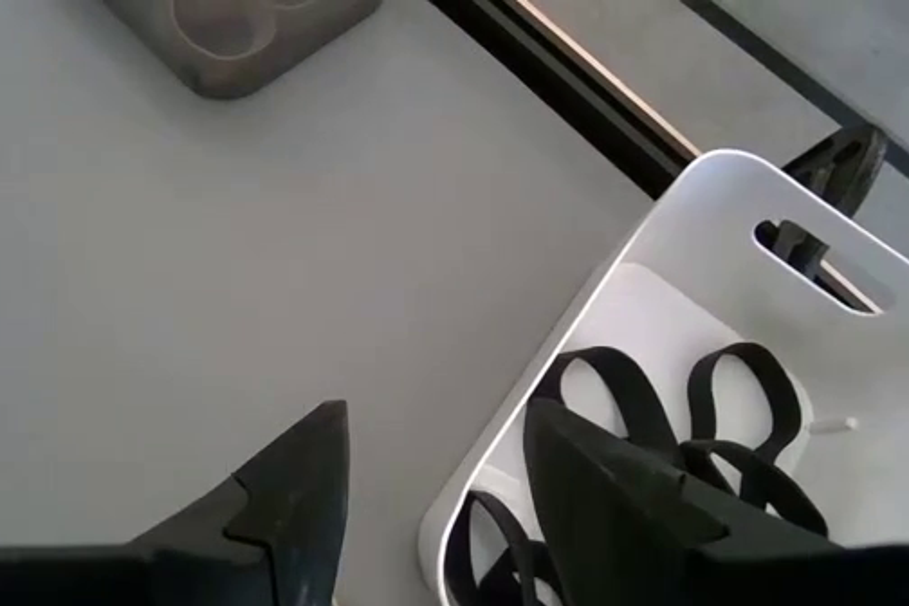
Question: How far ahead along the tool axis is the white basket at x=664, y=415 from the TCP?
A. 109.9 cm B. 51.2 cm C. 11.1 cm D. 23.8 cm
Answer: C

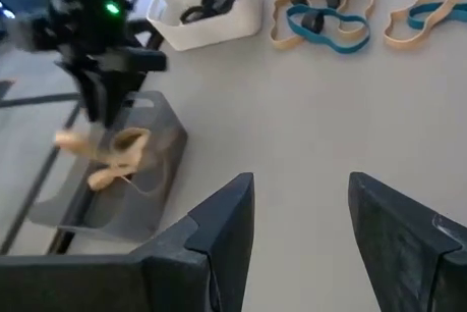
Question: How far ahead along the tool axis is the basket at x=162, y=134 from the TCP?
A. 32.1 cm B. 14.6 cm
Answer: A

